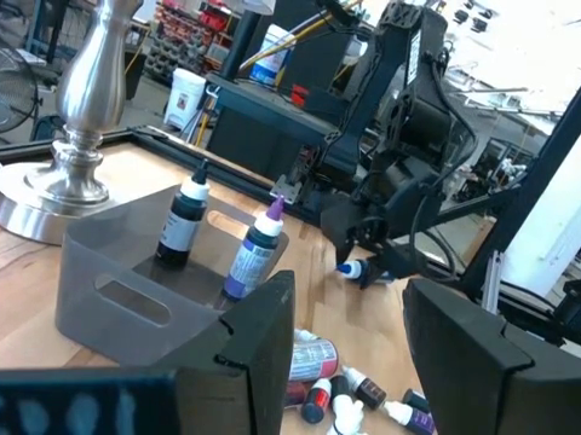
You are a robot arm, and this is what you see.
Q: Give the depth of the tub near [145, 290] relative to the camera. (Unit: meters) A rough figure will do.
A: 0.28 m
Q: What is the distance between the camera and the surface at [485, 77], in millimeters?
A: 3634 mm
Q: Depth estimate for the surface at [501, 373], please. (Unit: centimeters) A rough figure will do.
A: 6 cm
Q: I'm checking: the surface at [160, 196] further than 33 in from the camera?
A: no
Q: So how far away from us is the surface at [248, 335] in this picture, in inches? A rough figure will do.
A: 3 in
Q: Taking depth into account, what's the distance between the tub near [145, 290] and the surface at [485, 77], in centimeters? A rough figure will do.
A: 414 cm
